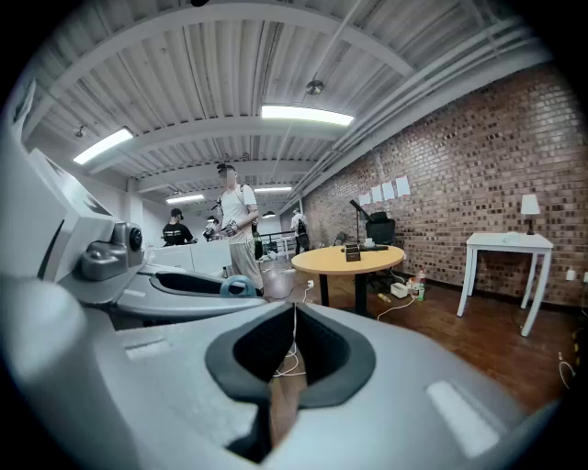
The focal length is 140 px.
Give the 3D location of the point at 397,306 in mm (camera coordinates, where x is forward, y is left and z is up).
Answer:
(1350, -1234, -888)

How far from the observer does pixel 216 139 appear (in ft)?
7.486

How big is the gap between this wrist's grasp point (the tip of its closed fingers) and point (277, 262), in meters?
4.675

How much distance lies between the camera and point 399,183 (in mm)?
1921

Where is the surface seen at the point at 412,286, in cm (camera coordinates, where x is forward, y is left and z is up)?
(146.8, -157.5, -72.1)

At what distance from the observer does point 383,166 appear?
2149 millimetres

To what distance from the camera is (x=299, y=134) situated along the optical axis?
2243 millimetres

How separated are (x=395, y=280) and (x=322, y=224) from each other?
3.171m

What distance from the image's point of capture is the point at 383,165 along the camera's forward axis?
7.043 feet

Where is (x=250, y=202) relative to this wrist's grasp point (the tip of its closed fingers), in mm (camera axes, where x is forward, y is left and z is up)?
(1429, 520, 412)

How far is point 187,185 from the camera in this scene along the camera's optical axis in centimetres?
400.9

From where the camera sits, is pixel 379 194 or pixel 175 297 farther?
pixel 379 194

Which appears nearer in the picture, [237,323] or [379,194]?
[237,323]

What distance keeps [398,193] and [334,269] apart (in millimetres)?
2078

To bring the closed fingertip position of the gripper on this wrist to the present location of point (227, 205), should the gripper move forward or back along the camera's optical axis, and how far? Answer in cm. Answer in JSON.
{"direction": "forward", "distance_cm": 141.9}

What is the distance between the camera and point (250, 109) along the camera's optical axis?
1.753 meters

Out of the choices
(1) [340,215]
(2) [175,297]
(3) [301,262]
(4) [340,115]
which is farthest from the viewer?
(1) [340,215]

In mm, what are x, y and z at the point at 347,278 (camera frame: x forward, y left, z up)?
(2570, -1023, -895)

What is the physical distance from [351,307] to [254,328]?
76.49 inches

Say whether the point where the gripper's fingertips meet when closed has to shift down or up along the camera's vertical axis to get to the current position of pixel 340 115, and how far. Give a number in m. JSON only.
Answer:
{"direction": "up", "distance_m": 1.628}

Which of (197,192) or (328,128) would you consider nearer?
(328,128)

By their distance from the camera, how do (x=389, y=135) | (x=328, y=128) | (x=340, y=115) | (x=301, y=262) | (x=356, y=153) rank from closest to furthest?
(x=301, y=262)
(x=340, y=115)
(x=389, y=135)
(x=328, y=128)
(x=356, y=153)

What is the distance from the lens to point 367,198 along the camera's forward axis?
270.1 centimetres

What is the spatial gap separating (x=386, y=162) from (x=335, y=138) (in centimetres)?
111.2

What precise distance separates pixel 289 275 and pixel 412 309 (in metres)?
2.528

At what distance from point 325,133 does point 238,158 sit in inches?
90.61

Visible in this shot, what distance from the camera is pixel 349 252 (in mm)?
989
